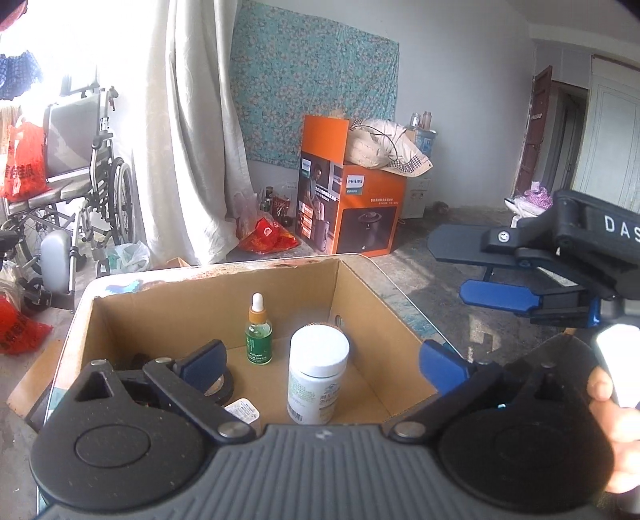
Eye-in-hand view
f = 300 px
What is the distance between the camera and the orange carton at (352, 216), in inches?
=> That's 59.6 in.
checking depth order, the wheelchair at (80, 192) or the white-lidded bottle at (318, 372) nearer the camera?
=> The white-lidded bottle, I think.
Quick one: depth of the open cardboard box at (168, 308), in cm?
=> Approximately 31.2 cm.
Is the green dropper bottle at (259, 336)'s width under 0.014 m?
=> nope
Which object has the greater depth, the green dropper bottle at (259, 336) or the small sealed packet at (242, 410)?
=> The green dropper bottle is more distant.
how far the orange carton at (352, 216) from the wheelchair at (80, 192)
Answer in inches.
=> Around 51.0 in.
